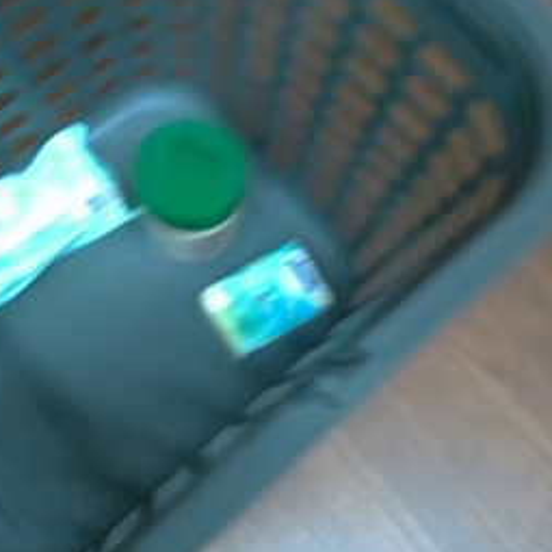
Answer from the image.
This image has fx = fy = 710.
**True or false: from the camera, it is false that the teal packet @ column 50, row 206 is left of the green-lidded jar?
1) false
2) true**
1)

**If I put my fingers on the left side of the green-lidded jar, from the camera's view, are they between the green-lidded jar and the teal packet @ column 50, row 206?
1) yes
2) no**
1)

